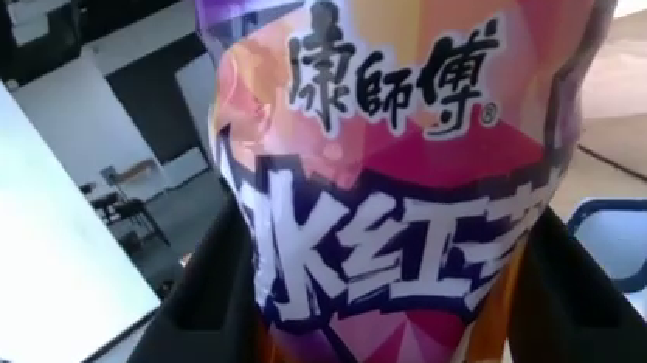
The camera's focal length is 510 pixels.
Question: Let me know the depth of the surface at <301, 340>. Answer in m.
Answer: approx. 0.082 metres

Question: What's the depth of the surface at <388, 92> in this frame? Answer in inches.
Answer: approx. 2.4 inches

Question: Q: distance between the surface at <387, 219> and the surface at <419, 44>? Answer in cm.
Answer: approx. 2.4 centimetres

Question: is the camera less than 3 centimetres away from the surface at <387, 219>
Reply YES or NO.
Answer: NO

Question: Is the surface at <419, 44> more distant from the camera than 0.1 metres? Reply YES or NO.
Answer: NO

